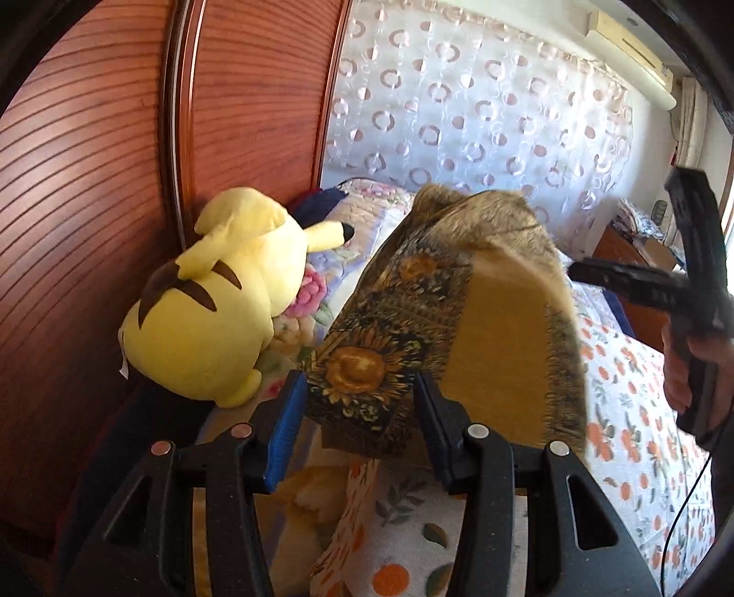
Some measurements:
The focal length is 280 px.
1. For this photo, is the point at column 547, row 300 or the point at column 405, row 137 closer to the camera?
Of the point at column 547, row 300 and the point at column 405, row 137, the shallower in depth is the point at column 547, row 300.
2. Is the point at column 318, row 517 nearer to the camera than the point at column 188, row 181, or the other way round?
In this photo, of the point at column 188, row 181 and the point at column 318, row 517, the one closer to the camera is the point at column 318, row 517.
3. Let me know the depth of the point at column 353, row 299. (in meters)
The camera is separated from the point at column 353, row 299 by 0.178m.
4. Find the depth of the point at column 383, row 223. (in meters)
The picture puts the point at column 383, row 223 at a depth of 0.858m.
